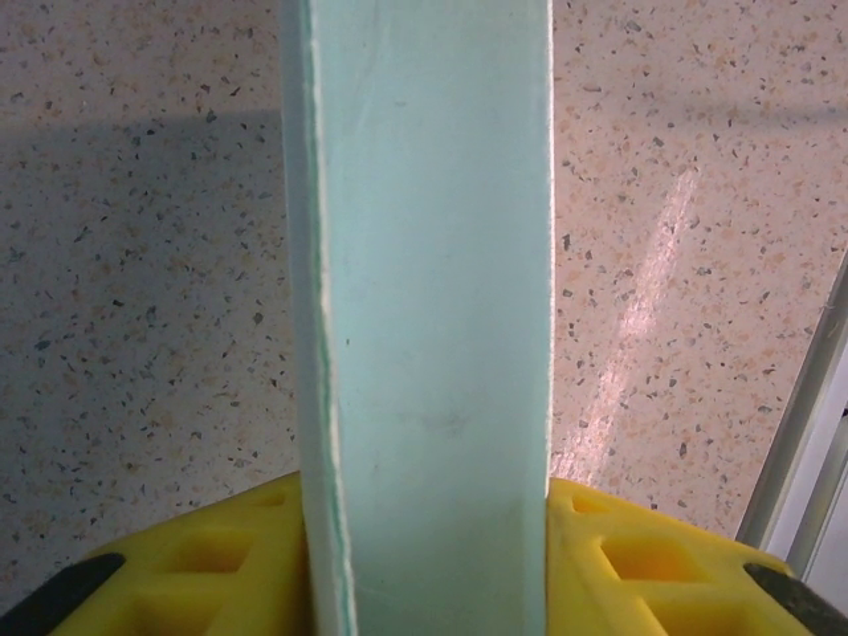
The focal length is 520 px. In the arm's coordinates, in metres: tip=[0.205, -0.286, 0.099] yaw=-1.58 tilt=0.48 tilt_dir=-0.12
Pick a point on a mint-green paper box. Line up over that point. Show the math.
Mint-green paper box: pixel (424, 265)
Going straight down, the gripper lands at: (430, 506)
Error right in the image ≈ -0.002 m
Error up in the image ≈ 0.041 m
Image right, in the arm's axes = (cos(yaw), sin(yaw)) = (cos(-1.58), sin(-1.58)) = (-0.009, -1.000)
Image up, in the arm's axes = (-sin(yaw), cos(yaw)) = (1.000, -0.009)
Move = error right * image right + error up * image up = -0.002 * (-0.009, -1.000) + 0.041 * (1.000, -0.009) = (0.041, 0.002) m
Goal = tip + move = (0.205, -0.286) + (0.041, 0.002) = (0.246, -0.284) m
Distance to move = sqrt(0.041^2 + 0.002^2) = 0.041 m
Lined up already (within 0.02 m)? 0.041 >= 0.02, so no
